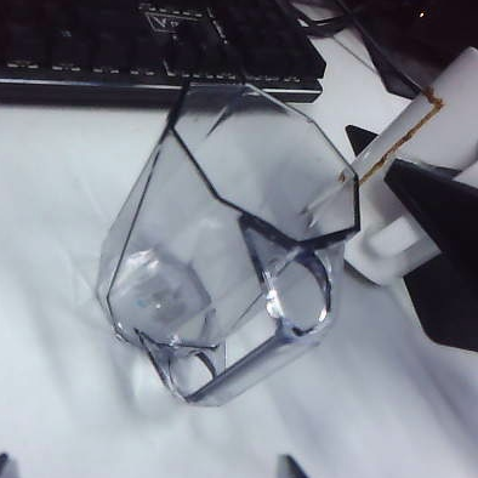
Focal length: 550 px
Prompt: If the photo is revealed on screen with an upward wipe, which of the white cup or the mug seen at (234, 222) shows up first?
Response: the mug

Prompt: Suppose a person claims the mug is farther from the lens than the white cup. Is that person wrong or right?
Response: wrong

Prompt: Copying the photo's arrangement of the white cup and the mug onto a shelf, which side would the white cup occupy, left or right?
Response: right

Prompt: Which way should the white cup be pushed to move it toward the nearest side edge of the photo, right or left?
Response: right

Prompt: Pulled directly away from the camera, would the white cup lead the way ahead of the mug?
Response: yes

